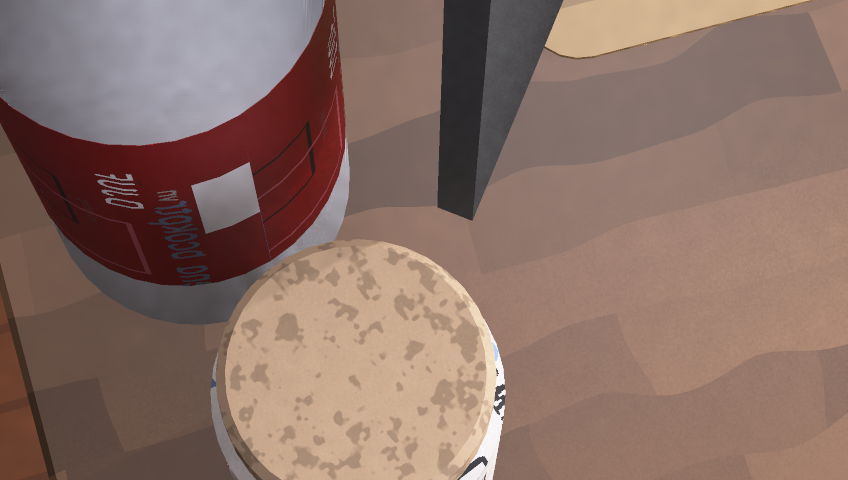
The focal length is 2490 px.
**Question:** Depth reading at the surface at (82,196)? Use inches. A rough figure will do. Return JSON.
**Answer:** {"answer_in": 21}

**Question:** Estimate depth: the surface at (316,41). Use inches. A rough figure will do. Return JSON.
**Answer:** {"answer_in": 19}

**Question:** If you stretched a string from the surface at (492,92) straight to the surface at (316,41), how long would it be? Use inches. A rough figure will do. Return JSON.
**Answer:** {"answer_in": 2}

